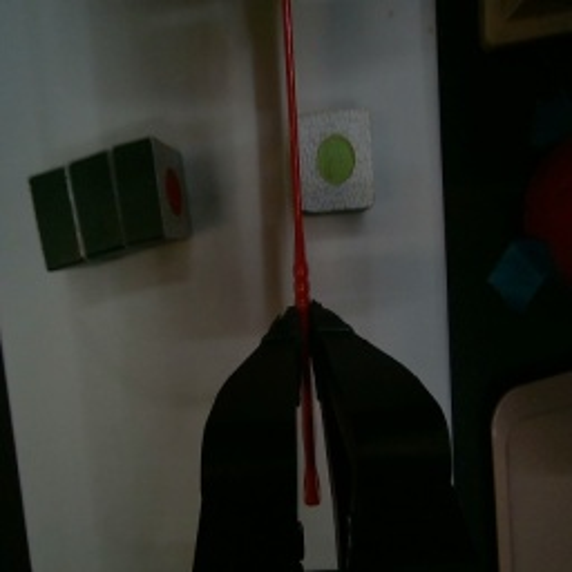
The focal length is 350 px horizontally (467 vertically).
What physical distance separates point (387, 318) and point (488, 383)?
0.229ft

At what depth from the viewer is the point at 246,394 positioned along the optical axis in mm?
84

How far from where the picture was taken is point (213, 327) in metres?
0.219

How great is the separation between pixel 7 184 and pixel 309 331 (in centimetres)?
22.7

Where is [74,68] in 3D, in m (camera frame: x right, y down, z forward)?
(-0.135, -0.103, 0.218)

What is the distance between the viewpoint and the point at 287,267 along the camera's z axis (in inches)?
8.43

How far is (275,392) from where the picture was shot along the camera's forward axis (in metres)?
0.084

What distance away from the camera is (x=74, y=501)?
0.234 m

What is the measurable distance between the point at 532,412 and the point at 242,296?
187 mm

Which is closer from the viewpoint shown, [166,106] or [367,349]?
[367,349]

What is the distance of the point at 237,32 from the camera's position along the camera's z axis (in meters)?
0.209

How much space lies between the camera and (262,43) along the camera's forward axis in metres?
0.208

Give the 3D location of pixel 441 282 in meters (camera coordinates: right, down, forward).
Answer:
(0.090, -0.002, 0.205)

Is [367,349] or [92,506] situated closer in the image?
[367,349]

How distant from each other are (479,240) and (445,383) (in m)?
0.067

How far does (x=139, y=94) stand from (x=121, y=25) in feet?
0.112

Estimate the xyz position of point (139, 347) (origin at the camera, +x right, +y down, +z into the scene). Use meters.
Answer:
(-0.096, 0.029, 0.224)

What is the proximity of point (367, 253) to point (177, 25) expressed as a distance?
0.155 meters

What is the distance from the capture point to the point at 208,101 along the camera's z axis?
21.1 centimetres

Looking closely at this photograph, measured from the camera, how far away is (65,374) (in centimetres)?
22.9

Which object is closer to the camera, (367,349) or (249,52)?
(367,349)
